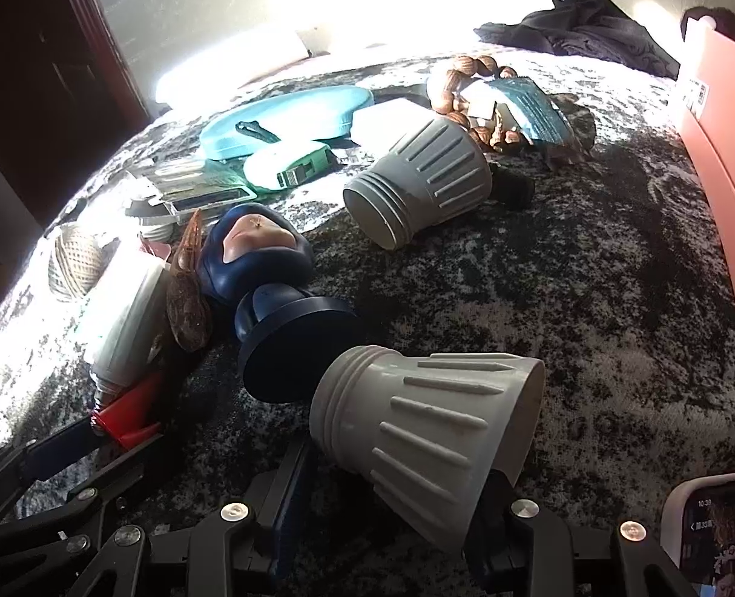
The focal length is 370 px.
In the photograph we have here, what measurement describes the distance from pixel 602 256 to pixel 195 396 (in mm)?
211

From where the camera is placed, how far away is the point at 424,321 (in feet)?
0.520

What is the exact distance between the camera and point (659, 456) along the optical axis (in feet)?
0.325

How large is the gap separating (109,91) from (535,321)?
1055 millimetres

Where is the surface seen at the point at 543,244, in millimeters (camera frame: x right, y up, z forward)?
(89, 30, 174)

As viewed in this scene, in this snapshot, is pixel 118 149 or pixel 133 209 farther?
pixel 118 149

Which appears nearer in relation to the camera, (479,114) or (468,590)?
(468,590)

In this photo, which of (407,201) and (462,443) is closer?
(462,443)

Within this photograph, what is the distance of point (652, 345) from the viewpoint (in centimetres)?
12.8

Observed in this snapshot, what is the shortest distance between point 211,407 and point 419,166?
0.144m

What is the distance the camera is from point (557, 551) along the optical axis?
5.4 centimetres

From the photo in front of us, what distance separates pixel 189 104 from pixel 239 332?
527mm

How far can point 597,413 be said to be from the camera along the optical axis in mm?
116

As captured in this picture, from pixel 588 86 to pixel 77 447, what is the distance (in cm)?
52.5

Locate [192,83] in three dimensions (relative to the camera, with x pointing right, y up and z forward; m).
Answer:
(-0.266, 0.338, 0.459)

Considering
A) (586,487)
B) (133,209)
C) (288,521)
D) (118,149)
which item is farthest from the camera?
(118,149)

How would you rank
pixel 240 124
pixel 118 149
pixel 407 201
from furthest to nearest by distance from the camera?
1. pixel 118 149
2. pixel 240 124
3. pixel 407 201

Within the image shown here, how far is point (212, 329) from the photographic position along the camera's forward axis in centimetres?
17.7

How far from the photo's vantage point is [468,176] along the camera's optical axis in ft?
0.549

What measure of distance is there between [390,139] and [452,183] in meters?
0.078

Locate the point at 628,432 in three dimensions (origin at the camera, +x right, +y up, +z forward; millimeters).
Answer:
(99, -47, 108)

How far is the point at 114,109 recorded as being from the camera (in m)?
0.716

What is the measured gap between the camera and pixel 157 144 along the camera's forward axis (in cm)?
40.7
